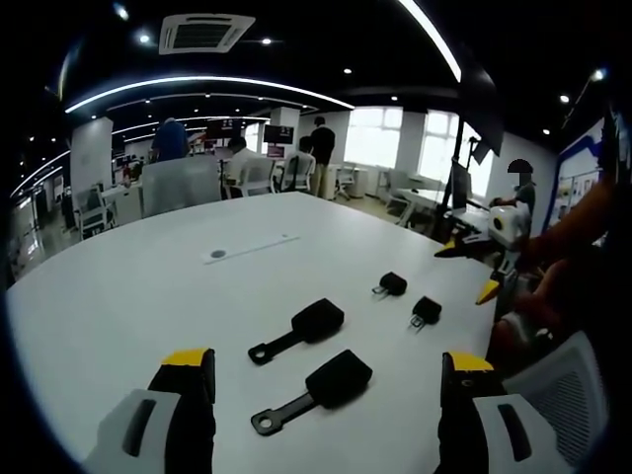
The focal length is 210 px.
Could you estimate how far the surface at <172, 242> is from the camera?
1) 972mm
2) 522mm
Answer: 2)
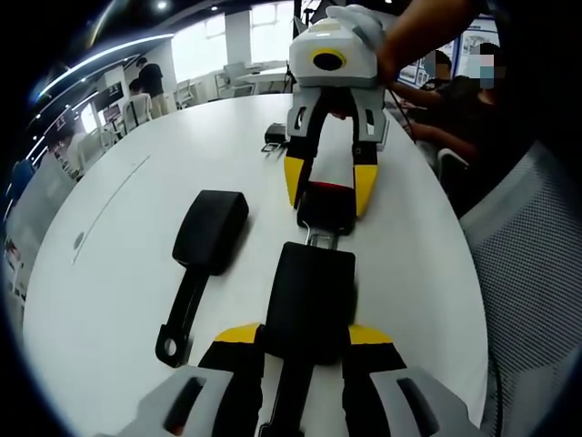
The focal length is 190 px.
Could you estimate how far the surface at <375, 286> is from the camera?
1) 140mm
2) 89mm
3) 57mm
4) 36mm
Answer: 1)
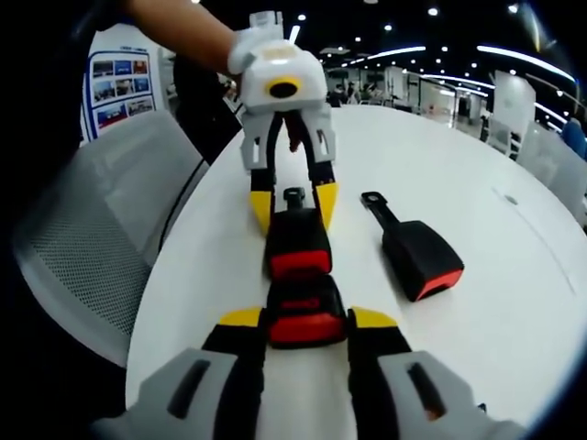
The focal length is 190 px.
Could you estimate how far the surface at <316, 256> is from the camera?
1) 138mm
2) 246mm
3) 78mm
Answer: 1)
